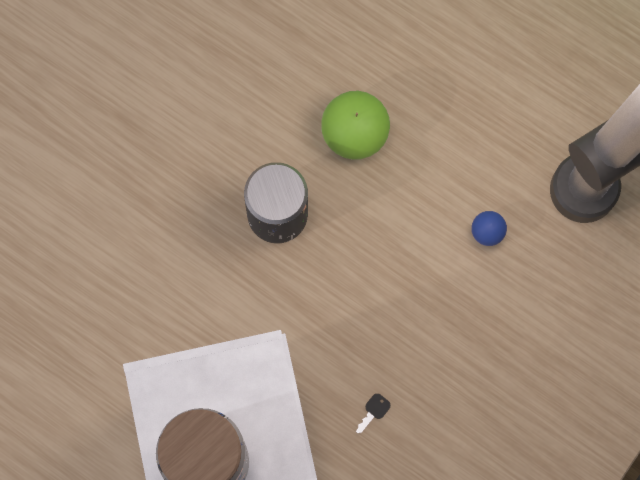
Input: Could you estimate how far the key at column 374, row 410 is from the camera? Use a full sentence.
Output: In camera coordinates, the key at column 374, row 410 has a depth of 1.88 m.
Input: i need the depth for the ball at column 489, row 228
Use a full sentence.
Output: Seen from the camera, the ball at column 489, row 228 lies at a depth of 1.89 m.
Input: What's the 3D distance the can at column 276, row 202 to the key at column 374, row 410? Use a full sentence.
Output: distance from the can at column 276, row 202 to the key at column 374, row 410 is roughly 0.28 m
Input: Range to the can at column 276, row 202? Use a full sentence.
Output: The distance from the camera to the can at column 276, row 202 is 1.82 m.
